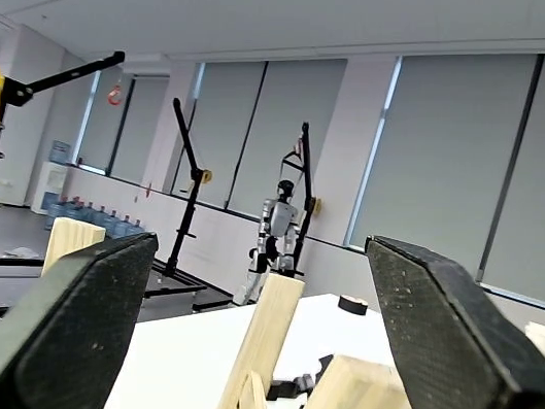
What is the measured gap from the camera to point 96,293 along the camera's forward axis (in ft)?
0.215

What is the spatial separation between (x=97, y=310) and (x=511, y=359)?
3.09 inches

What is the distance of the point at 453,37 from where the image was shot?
223.4 cm

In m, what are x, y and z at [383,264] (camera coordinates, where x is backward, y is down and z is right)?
(-0.089, 0.017, 0.032)

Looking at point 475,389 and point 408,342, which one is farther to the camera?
point 408,342

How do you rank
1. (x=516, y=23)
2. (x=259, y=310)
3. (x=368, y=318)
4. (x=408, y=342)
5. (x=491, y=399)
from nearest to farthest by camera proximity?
(x=491, y=399), (x=408, y=342), (x=259, y=310), (x=368, y=318), (x=516, y=23)

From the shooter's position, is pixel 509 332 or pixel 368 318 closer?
pixel 509 332

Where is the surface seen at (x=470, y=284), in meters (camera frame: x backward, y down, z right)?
(-0.065, 0.017, 0.041)

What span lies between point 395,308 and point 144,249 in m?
0.071

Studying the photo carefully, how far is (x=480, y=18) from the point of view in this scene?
2025 millimetres

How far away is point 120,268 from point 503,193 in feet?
8.492

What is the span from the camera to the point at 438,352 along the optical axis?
0.204 ft

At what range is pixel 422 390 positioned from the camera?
67 mm

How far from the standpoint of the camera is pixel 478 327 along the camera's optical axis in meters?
0.055

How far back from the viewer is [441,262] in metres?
0.072

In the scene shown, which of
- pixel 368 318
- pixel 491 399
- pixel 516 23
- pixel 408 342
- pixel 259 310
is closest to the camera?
pixel 491 399

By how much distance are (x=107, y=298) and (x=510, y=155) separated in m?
2.667

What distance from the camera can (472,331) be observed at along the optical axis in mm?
55

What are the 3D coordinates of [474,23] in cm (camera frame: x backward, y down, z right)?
(-207.2, -116.3, 129.7)

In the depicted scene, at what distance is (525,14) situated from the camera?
74.87 inches

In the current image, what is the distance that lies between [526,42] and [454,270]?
2.806 meters

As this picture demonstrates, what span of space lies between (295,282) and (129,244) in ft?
0.582
